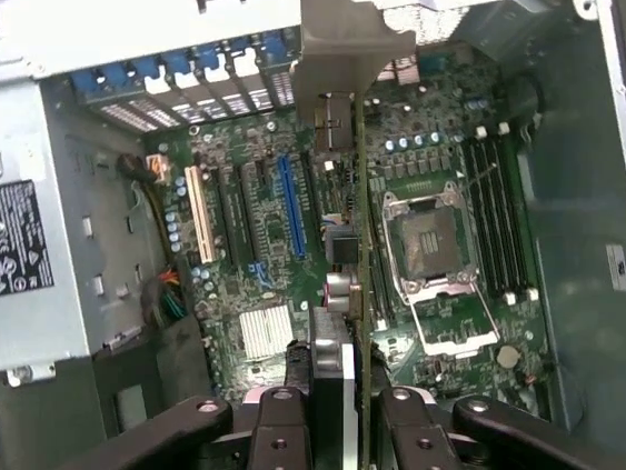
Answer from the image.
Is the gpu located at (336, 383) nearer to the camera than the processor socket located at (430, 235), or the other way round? The gpu.
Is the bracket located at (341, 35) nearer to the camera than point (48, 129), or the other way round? The bracket located at (341, 35).
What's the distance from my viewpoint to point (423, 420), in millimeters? 96 millimeters.
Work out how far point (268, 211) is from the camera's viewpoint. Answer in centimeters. 39.6 centimeters.
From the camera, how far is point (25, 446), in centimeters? 25.7 centimeters.
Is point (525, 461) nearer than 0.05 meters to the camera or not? No.
